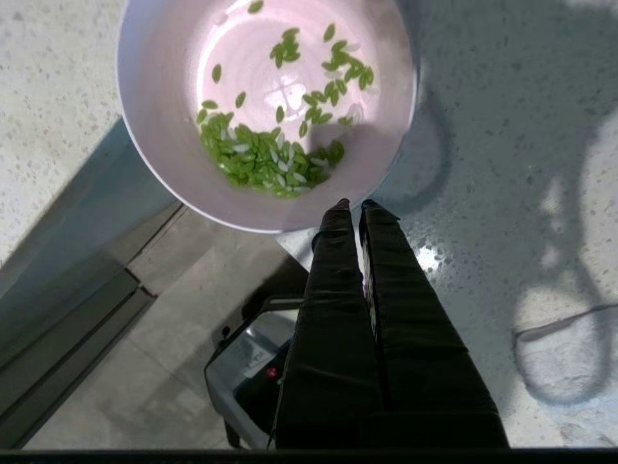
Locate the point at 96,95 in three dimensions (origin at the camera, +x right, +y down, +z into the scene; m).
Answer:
(-0.111, -0.071, 0.221)

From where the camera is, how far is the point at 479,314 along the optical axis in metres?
0.238

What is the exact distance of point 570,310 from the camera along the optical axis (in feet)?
0.749

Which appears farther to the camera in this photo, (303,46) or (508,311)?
(508,311)

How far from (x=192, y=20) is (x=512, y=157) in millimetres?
168

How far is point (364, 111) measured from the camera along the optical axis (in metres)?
0.200

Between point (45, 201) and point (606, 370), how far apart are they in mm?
332

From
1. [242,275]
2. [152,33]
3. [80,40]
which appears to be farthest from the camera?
[242,275]

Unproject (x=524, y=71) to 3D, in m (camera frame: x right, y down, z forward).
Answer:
(0.104, -0.077, 0.194)

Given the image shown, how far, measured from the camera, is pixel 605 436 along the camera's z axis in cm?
24.3

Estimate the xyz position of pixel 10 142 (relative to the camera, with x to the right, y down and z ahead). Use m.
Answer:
(-0.163, -0.049, 0.234)

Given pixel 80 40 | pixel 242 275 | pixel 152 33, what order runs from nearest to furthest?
pixel 152 33 < pixel 80 40 < pixel 242 275

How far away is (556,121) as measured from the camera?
0.654 ft

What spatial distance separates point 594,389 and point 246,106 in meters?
0.248

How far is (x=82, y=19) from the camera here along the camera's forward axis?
0.210m

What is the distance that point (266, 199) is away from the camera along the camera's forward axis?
20.6 centimetres

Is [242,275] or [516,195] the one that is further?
[242,275]

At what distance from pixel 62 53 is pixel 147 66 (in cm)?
6.6

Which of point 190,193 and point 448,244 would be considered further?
point 448,244

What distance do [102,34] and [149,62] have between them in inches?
1.91

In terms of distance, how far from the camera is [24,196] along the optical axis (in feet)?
0.798

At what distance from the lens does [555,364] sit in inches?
8.99

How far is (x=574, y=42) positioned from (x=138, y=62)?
198 millimetres
